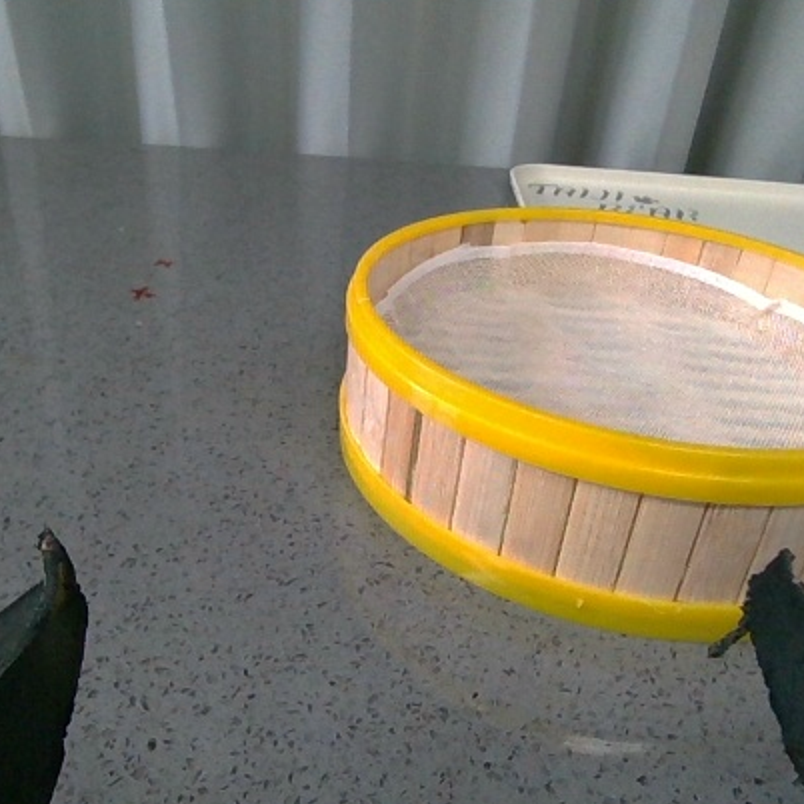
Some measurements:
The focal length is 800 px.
> Is the steamer basket @ (641, 463) positioned less than 7 cm from the arm's fingertips? Return a boolean.
false
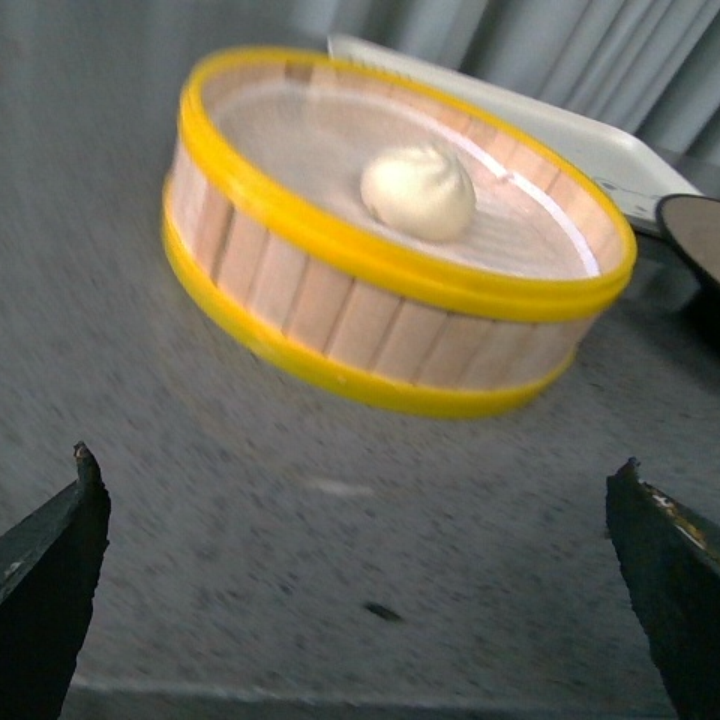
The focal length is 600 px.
> Is the cream-white bun positioned less than 16 cm from the arm's fingertips? Return a boolean.
false
